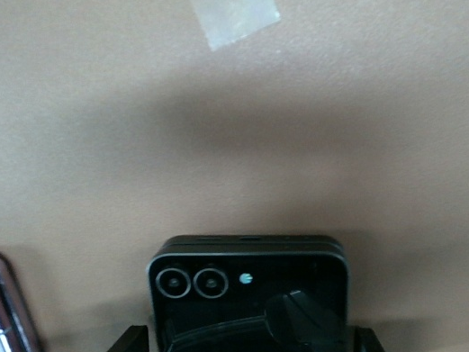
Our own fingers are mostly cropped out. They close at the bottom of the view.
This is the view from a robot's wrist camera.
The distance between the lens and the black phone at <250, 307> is 12.3 centimeters.
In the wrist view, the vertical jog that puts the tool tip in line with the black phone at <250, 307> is 2.9 centimeters up.
